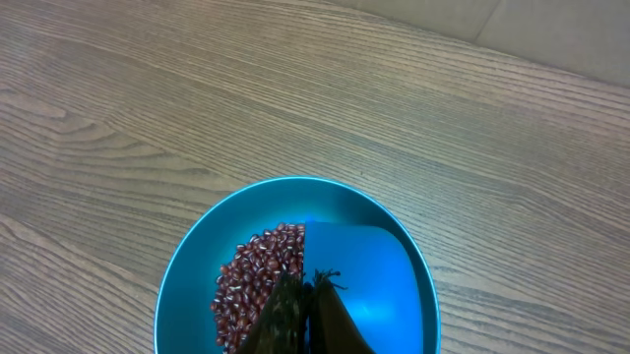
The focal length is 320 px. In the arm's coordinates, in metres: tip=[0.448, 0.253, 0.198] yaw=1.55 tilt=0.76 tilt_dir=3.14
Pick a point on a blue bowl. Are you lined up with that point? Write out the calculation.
Blue bowl: at (289, 200)
Where the gripper would land if lowered vertically: (316, 287)
Error right in the image ≈ -0.019 m
Error up in the image ≈ 0.062 m
Image right, in the arm's axes = (cos(yaw), sin(yaw)) = (cos(1.55), sin(1.55)) = (0.021, 1.000)
Image up, in the arm's axes = (-sin(yaw), cos(yaw)) = (-1.000, 0.021)
Move = error right × image right + error up × image up = -0.019 × (0.021, 1.000) + 0.062 × (-1.000, 0.021) = (-0.062, -0.018) m
New position = tip + move = (0.448, 0.253) + (-0.062, -0.018) = (0.386, 0.235) m
Distance to move = √((-0.062)² + (-0.018)²) = 0.065 m
Lined up (within 0.02 m)? 0.065 ≥ 0.02, so no
